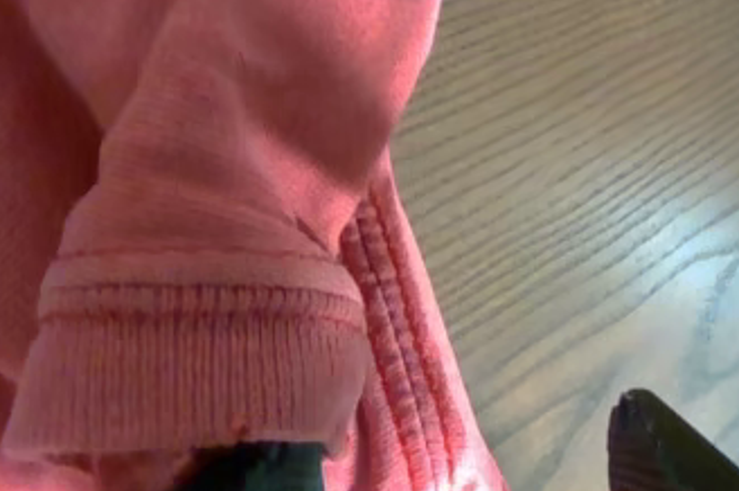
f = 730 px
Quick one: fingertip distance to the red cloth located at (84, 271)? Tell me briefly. Roughly 49 mm.
